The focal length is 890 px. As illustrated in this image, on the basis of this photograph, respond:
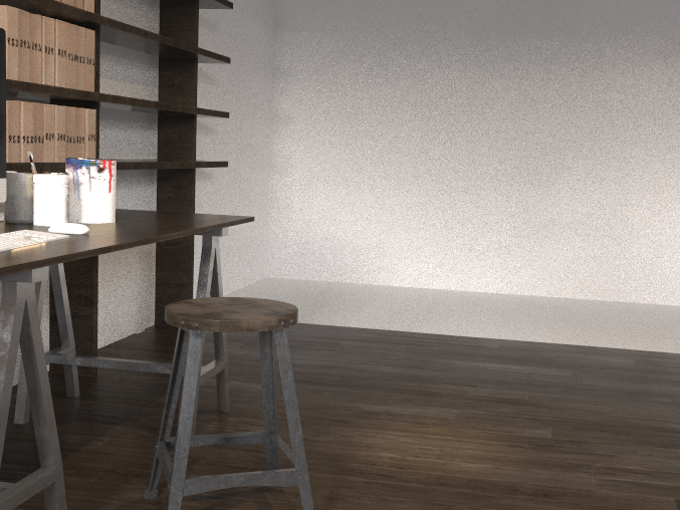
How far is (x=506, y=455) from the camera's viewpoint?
8.85 ft

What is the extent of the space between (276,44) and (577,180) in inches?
87.3

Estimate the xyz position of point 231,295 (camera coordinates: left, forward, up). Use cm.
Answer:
(66, 545, -25)

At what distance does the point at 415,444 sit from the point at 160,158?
2.22 metres

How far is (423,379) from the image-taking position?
11.7ft

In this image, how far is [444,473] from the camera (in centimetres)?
253

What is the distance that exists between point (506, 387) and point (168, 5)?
240 centimetres

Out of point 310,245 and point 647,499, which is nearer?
point 647,499

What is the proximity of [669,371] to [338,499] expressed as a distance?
82.7 inches

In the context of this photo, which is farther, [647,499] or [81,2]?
[81,2]

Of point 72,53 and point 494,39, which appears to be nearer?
point 72,53

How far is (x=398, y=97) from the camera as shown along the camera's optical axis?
5.94 meters

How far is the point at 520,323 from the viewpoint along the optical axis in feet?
16.0

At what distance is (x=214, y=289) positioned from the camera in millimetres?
2894

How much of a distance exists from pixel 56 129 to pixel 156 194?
1411mm

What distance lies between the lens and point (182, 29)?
4276 mm

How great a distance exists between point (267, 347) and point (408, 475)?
0.57 metres

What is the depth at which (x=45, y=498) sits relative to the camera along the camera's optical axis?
198cm

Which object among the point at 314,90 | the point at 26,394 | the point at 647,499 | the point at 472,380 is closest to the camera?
the point at 647,499

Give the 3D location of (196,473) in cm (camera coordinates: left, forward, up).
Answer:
(40, 247, -60)

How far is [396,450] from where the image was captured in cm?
271

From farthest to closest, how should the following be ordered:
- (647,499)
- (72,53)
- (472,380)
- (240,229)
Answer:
(240,229)
(472,380)
(72,53)
(647,499)

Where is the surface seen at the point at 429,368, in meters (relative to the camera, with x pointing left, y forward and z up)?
(-0.38, 3.75, -0.48)
